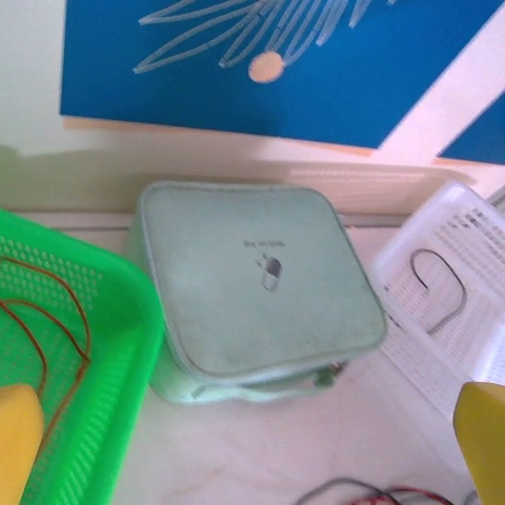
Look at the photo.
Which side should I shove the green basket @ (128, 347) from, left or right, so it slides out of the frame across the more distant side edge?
Left

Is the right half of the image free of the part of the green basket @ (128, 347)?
Yes

